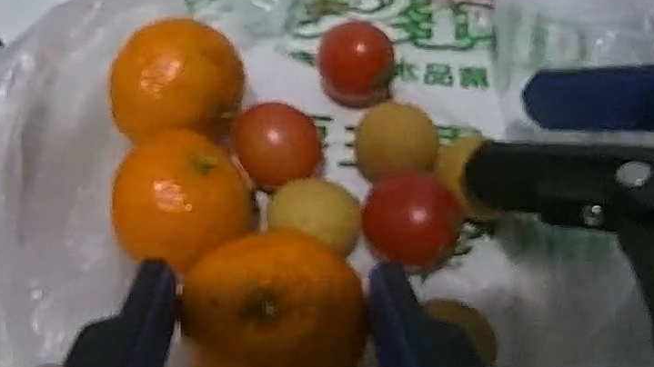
- If the items were listed from top to bottom as they appear in the image, would the orange at pixel (274,321) come before the red tomato at pixel (355,54)?
- no
- Suppose the gripper picks items starting from the bottom of the frame and working up. Which of the red tomato at pixel (355,54) or the orange at pixel (274,321) does it pick second?
- the red tomato
- If a grayscale depth render shows close things white and distant things black, which would be whiter, the red tomato at pixel (355,54) or the orange at pixel (274,321)?
- the orange
- Pulled directly away from the camera, would the red tomato at pixel (355,54) lead the way ahead of the orange at pixel (274,321)?
- yes
